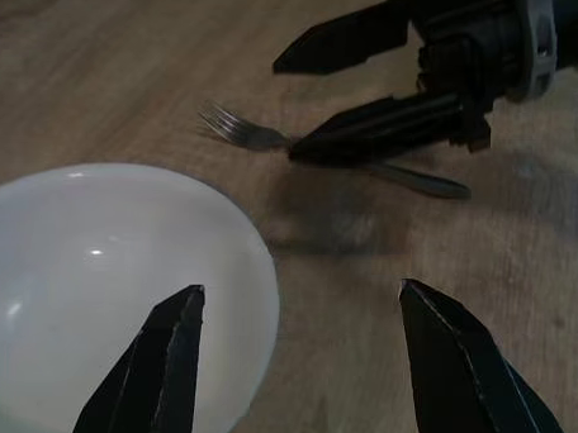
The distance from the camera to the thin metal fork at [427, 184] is 11.7 in.
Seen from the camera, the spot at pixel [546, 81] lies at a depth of 8.5 in.
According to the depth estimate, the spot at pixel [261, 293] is 7.9 in from the camera.
